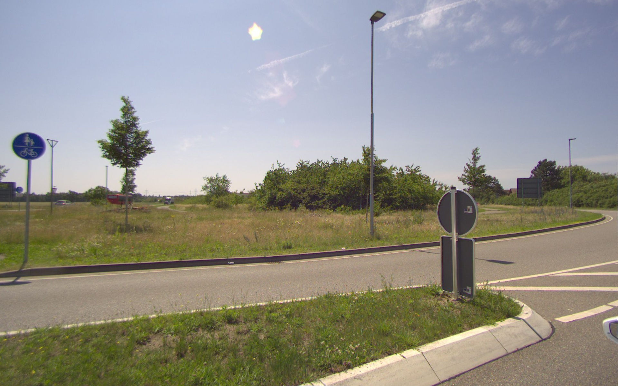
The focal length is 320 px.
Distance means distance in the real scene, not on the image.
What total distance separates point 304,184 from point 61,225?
35.2 m

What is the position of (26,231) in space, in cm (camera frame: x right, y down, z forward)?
(-965, 118, 1072)

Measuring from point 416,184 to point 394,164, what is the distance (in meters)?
6.61

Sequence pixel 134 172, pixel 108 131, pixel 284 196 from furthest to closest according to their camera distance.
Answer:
pixel 134 172, pixel 284 196, pixel 108 131

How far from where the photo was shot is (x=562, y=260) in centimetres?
753

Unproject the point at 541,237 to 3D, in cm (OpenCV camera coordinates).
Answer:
(884, 156, 1218)

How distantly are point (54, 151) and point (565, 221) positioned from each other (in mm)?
22997

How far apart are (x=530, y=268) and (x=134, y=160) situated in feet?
45.8

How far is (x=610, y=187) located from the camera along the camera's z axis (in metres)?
51.2

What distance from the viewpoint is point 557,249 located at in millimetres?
9445

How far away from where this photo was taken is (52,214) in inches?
723

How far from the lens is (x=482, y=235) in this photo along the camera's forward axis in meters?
13.1

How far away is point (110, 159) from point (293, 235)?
26.3 feet

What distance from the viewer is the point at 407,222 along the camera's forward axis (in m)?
14.5

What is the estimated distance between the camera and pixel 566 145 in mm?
37040

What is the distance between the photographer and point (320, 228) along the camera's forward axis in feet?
41.7

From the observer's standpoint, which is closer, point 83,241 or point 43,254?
point 43,254

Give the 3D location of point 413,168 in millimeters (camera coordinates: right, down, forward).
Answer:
(16837, -4240, 52131)

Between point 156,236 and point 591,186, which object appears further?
point 591,186

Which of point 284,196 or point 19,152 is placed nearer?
point 19,152

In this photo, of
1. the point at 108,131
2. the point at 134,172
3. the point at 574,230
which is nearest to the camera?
the point at 108,131

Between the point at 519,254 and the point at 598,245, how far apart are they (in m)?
3.60

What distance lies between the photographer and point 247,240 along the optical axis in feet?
33.5
